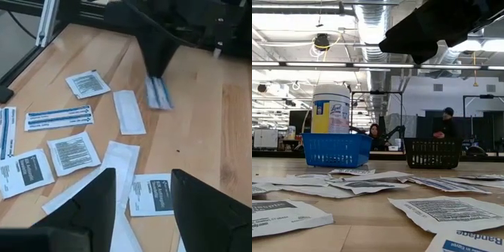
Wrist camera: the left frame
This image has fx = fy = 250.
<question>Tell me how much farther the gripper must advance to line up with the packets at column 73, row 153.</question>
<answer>17.2 centimetres</answer>
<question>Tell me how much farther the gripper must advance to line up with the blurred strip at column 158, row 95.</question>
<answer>28.0 centimetres</answer>
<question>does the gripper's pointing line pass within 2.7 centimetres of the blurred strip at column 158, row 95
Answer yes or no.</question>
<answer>no</answer>
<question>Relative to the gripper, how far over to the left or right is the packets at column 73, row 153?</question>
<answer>left by 6.7 centimetres</answer>
